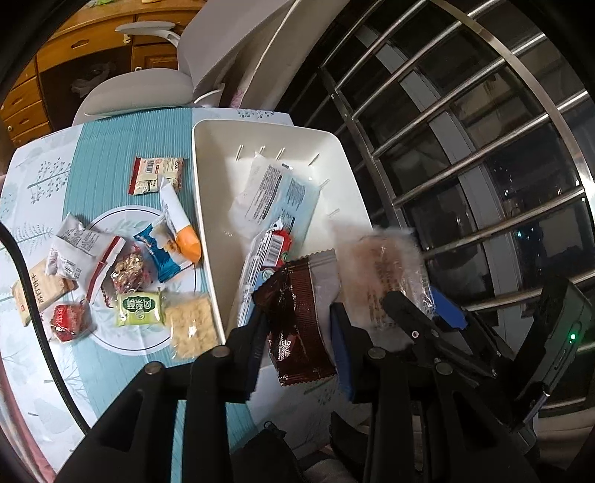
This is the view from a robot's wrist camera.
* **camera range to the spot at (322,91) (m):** 0.528
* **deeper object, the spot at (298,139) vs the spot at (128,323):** spot at (298,139)
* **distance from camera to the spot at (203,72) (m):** 0.380
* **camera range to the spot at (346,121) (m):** 0.477
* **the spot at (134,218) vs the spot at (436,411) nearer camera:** spot at (436,411)
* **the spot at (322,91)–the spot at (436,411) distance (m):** 0.697
